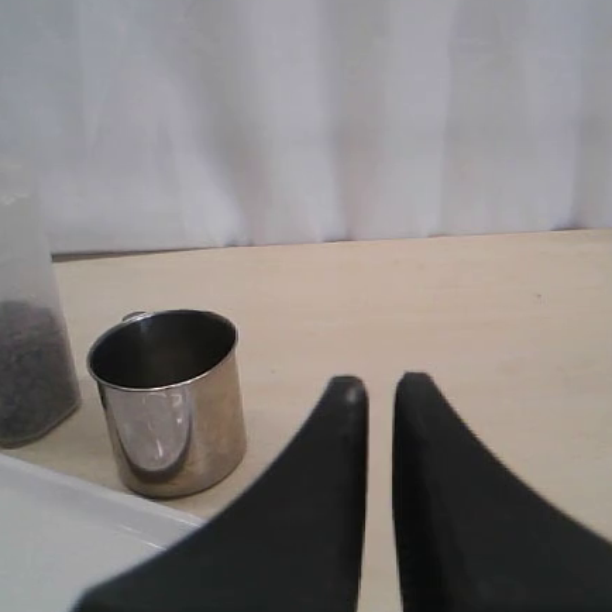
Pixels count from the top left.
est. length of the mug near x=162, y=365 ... 0.11 meters
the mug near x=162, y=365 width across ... 0.08 meters
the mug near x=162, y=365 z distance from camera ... 0.44 meters
